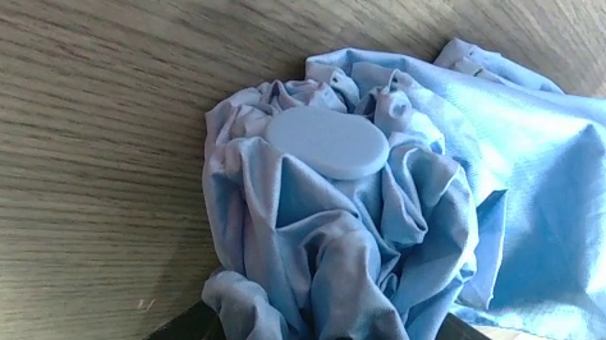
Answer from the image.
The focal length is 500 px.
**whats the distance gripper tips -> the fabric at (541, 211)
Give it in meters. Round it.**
The fingertips are 0.07 meters from the fabric at (541, 211).

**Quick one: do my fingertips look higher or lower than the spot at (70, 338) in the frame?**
The fingertips are higher in the frame.

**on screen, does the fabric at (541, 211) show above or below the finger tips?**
The fabric at (541, 211) appears above the finger tips in the frame.

